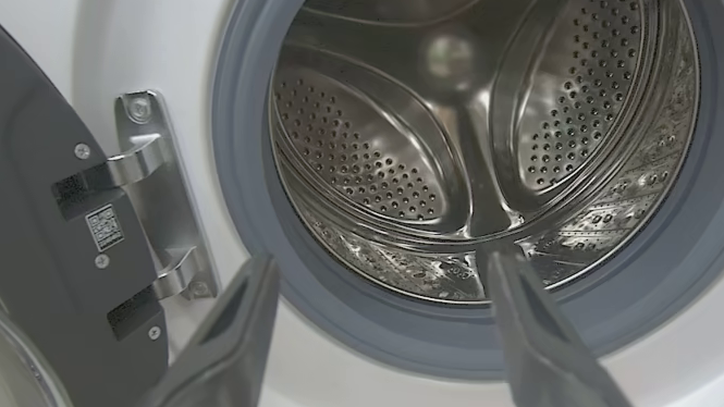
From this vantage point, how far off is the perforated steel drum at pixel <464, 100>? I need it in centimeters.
70.3 centimeters
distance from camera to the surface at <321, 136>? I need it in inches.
29.4 inches
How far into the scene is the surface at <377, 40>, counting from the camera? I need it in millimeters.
674 millimeters
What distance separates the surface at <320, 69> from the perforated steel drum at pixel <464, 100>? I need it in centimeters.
18.9 centimeters
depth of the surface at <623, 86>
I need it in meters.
0.684 meters
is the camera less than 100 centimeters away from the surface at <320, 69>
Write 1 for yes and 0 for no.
1
